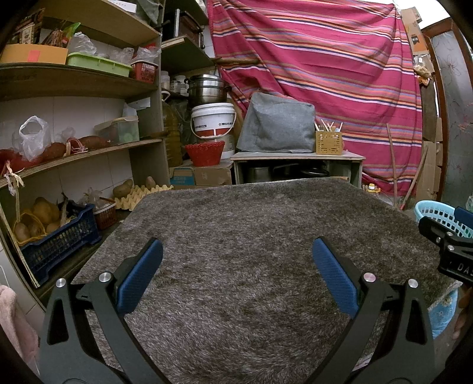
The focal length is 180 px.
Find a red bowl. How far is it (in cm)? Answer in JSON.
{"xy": [204, 152], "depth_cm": 96.8}
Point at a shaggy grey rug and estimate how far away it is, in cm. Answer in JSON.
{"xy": [245, 236], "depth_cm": 34.5}
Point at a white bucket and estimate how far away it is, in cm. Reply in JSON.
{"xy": [213, 121], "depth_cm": 111.0}
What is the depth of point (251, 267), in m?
0.258
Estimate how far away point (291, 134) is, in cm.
98.3
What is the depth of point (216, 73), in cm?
125.8
